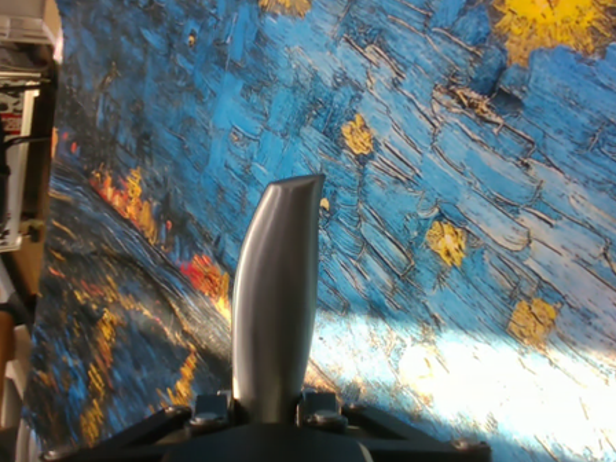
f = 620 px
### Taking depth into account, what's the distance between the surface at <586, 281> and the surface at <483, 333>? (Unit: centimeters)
Best guess: 5.7 centimeters.

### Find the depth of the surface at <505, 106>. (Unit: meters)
Approximately 0.279 meters.

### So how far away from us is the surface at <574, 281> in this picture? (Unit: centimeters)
26.5 centimeters, roughly.

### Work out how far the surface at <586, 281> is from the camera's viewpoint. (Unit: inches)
10.3 inches or so.

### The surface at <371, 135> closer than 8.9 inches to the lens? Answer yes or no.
No

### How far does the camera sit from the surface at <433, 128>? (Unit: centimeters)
The camera is 30.9 centimeters from the surface at <433, 128>.

